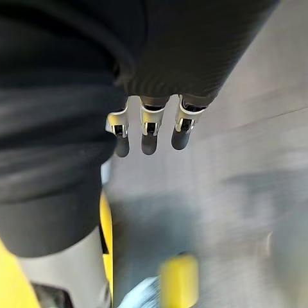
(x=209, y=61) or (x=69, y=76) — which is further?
(x=209, y=61)

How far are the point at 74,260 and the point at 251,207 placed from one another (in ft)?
1.75

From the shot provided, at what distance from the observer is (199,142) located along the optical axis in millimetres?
624

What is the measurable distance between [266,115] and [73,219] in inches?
24.16

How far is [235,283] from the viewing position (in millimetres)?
469

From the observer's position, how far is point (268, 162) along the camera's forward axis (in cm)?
52.4

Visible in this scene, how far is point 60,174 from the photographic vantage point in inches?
1.91

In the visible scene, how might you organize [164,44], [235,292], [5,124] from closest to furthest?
[5,124] < [164,44] < [235,292]

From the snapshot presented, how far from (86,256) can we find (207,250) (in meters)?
0.53

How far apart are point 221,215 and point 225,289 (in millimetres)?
176

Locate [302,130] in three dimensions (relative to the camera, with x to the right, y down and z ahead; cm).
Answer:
(36.7, -5.7, 51.2)

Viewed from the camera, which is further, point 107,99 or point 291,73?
point 291,73

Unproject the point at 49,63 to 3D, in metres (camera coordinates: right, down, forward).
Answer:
(-0.024, -0.021, 0.044)

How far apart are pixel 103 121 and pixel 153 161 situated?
0.62 m

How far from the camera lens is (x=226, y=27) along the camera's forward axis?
5.8 cm

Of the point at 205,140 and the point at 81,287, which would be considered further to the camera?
the point at 205,140

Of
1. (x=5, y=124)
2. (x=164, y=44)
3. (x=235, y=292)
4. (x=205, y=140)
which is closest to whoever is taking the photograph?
(x=5, y=124)

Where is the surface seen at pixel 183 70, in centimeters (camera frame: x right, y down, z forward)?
(1.0, -2.9, 6.9)

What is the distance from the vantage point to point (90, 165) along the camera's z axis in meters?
0.06

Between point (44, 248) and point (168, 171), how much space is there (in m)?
0.60

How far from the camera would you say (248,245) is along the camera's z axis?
1.588 feet

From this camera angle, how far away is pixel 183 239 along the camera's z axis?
0.55m

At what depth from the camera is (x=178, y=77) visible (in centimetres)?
7.2
